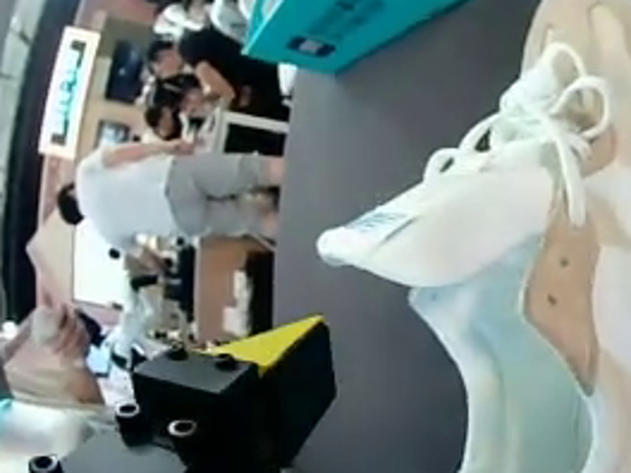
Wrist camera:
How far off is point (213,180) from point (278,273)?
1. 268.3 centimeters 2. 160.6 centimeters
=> 2
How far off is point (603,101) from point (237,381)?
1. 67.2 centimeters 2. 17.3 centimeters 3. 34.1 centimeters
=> 2
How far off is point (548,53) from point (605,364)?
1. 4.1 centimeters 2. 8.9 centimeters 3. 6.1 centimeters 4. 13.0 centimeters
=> 4
